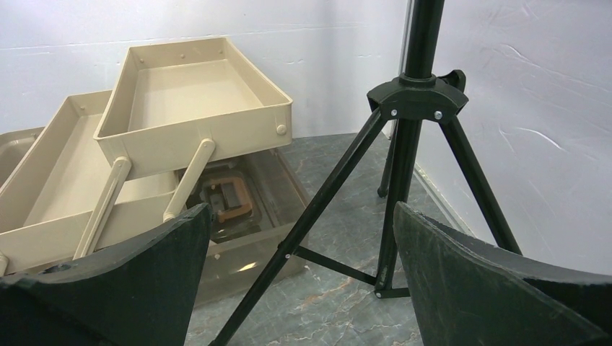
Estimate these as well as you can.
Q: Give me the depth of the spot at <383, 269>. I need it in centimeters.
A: It's 33.5 centimeters away.
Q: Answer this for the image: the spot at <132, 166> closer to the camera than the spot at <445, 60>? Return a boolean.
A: true
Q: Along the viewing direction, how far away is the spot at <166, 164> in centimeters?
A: It's roughly 27.3 centimeters from the lens.
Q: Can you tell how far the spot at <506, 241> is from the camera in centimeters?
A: 23.8 centimeters.
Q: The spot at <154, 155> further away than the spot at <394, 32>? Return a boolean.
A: false
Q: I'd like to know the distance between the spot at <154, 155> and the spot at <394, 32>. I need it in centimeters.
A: Best guess: 55.8 centimeters.
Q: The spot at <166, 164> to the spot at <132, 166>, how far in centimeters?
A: About 2.7 centimeters.
